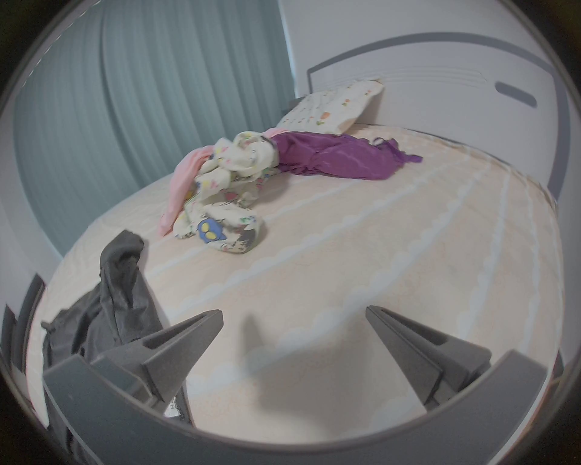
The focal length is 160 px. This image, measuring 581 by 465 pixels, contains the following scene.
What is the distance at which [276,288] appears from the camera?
13.2cm

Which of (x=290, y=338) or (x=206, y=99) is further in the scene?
(x=206, y=99)

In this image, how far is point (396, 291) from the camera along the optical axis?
0.107 meters

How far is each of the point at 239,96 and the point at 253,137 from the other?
4.408ft

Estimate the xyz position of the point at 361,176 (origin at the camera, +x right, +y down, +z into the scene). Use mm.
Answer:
(127, -101, 255)

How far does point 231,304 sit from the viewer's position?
0.127m

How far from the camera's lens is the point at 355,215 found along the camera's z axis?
0.187 meters

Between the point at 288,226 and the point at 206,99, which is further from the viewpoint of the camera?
the point at 206,99

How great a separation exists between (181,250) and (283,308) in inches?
6.81

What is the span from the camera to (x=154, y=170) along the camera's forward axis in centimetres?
105.4

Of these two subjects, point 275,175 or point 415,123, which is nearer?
point 275,175

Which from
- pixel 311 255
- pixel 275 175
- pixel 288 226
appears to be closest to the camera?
pixel 311 255

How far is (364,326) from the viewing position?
0.095m

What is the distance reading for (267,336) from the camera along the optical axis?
0.336ft

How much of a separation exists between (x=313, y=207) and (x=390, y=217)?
10.2cm

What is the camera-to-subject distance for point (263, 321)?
4.40 inches

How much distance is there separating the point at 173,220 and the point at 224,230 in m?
0.121

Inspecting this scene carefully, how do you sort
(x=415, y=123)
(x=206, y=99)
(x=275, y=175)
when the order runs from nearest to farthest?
(x=275, y=175), (x=415, y=123), (x=206, y=99)

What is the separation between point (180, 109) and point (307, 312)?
5.213 ft

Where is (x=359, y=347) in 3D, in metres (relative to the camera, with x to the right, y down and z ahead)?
(0.046, 0.076, 0.085)

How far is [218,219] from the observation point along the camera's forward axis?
180mm

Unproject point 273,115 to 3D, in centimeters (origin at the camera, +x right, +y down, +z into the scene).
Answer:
(-15.7, -111.9, 127.6)

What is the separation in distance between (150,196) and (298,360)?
789mm
